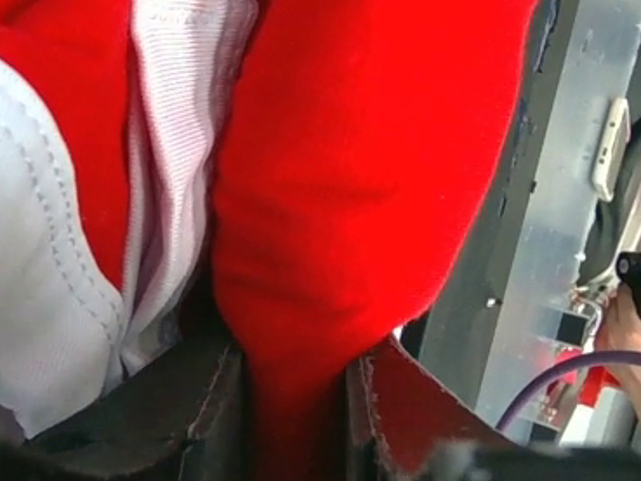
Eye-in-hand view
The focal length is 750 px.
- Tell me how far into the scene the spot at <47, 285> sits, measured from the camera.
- Somewhere near 8.1 centimetres.
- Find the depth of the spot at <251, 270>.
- The spot at <251, 270> sits about 10.3 centimetres away.
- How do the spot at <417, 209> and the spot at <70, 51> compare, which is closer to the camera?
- the spot at <70, 51>
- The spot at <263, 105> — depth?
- The camera is 9.7 centimetres from the spot at <263, 105>.
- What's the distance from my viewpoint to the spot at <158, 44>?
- Its depth is about 9.0 centimetres.
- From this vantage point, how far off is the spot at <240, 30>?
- About 10.0 centimetres.
